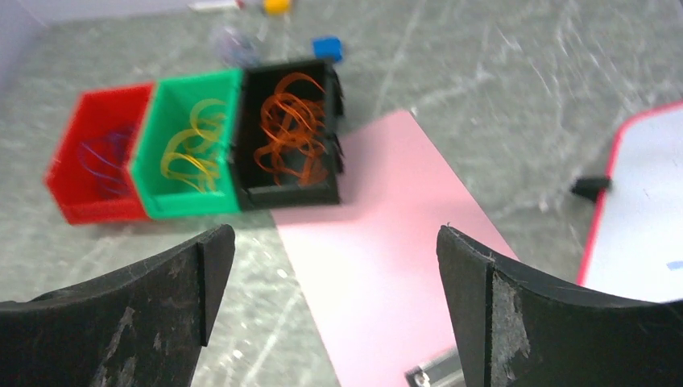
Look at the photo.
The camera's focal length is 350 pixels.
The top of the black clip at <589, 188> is four centimetres above the table.
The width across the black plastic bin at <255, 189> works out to twelve centimetres.
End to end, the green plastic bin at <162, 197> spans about eighteen centimetres.
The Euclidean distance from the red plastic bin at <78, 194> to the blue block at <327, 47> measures forty centimetres.
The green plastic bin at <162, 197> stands eight centimetres high.
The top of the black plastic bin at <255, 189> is eight centimetres above the table.
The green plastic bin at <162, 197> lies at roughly forty-two centimetres from the camera.
